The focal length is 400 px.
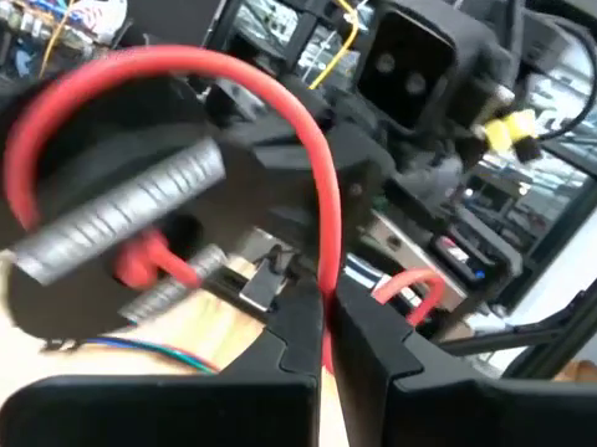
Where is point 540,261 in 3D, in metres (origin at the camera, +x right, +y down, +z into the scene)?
(1.985, 0.313, 3.380)

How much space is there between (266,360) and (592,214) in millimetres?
3733

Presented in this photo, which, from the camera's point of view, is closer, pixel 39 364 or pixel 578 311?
pixel 39 364

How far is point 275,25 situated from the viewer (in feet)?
10.552

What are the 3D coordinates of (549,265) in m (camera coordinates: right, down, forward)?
(1.979, 0.331, 3.253)

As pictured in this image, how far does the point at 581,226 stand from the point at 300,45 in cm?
300.6

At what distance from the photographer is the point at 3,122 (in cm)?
8.2

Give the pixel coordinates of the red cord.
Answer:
(306, 124)

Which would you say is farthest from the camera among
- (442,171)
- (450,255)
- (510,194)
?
(510,194)

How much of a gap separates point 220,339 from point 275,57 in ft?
1.443

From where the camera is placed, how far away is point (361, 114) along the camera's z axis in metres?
0.186

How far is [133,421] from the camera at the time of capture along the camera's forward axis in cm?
3.4

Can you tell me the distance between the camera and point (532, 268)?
3408 mm

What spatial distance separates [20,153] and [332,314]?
7.5cm

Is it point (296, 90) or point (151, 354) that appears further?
point (151, 354)

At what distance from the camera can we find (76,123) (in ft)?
0.292

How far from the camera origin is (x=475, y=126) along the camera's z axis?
7.28 inches

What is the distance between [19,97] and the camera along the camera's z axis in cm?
8.1
